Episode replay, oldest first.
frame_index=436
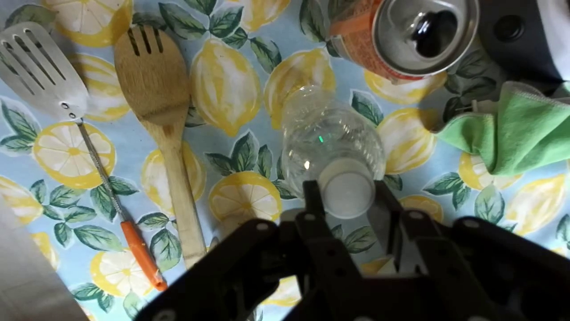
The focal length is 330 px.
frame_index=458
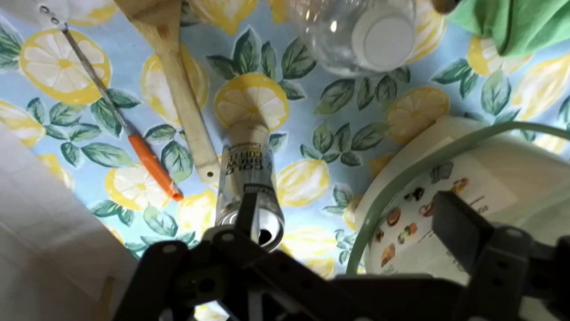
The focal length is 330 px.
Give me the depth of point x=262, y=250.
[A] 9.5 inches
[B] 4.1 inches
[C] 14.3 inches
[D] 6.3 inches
B
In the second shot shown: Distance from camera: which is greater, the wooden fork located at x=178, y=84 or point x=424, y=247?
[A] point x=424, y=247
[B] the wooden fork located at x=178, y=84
B
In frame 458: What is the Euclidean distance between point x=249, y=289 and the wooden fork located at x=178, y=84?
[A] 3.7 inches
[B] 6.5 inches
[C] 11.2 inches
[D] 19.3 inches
C
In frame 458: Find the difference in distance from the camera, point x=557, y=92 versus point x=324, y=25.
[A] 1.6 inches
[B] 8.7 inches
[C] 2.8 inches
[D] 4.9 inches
B
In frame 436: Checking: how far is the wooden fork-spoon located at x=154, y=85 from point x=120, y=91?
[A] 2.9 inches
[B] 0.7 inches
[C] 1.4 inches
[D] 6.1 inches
C
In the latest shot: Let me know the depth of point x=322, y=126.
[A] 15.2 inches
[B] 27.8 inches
A
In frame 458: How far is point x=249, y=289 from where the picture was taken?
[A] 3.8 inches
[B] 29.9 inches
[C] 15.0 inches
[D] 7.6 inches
A
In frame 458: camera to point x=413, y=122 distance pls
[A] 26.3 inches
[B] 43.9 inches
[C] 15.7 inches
C
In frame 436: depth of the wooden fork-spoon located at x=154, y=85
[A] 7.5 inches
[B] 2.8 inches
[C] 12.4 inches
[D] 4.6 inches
C
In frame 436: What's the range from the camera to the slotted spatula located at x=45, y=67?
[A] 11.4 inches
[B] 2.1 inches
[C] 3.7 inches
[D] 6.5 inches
A
